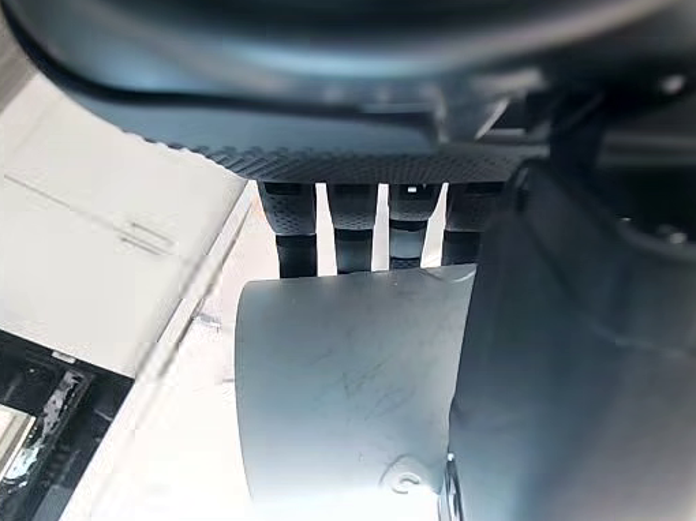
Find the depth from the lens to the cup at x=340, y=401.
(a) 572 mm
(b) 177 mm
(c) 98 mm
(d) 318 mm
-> c
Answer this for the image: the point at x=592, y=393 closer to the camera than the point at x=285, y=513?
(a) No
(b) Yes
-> b
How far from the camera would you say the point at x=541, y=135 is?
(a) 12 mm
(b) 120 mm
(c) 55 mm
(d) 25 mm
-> c
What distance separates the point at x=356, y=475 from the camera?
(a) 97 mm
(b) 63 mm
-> a
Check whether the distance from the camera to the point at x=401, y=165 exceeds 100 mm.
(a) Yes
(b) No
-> b
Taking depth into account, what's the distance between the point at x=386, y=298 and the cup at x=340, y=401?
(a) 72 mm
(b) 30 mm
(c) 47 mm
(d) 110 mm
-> b
